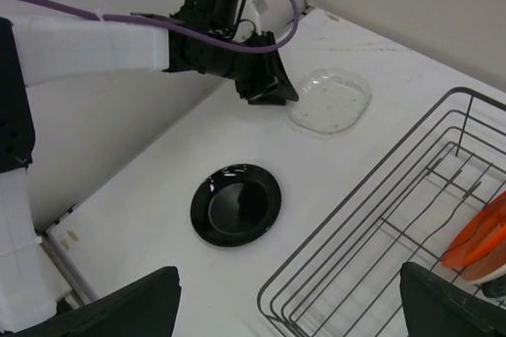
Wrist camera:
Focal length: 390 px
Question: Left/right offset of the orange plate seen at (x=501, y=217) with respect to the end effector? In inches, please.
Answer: Right: 9.2 in

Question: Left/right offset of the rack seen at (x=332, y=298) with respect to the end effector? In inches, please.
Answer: Right: 1.9 in

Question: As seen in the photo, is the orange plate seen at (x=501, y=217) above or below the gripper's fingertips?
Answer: Above

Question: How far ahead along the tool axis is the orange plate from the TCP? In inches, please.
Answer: 8.1 in

